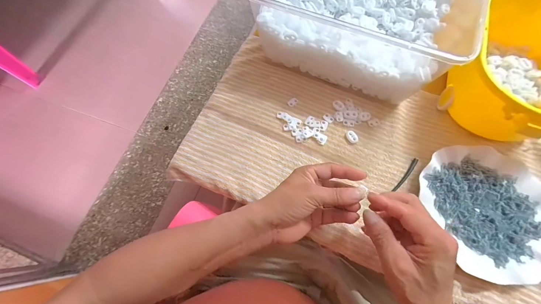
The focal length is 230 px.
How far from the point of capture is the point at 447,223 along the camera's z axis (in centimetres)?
33.0

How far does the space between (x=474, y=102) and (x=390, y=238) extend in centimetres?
24.6

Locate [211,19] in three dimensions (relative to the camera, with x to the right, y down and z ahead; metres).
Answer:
(-0.308, -0.696, 1.209)

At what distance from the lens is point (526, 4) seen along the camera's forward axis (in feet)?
1.257

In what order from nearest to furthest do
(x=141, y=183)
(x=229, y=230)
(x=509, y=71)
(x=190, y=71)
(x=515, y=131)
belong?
(x=229, y=230) → (x=515, y=131) → (x=509, y=71) → (x=141, y=183) → (x=190, y=71)

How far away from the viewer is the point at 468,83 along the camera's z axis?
1.073 ft

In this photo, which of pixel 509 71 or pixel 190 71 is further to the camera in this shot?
pixel 190 71

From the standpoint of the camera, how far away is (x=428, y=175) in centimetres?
34.1

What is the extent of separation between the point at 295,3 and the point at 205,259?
423 mm

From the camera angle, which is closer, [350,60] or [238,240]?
[238,240]

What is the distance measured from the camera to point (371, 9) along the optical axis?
395 mm

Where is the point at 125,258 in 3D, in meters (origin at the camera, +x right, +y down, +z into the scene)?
(-0.169, 0.125, 0.270)

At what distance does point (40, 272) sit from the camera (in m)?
0.643

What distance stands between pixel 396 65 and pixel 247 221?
313mm

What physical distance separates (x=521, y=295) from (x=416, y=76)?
32.0 centimetres

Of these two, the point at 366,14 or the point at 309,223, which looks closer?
the point at 309,223

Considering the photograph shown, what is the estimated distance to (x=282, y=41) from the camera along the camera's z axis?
364 mm

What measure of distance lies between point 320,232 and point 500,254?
239 millimetres

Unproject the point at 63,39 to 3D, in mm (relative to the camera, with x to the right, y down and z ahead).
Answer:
(-987, -536, 1103)

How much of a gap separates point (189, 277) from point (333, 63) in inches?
14.19

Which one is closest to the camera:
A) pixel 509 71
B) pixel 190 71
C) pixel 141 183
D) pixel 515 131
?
pixel 515 131

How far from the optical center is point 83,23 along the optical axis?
1.307 meters

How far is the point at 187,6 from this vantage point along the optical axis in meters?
1.399
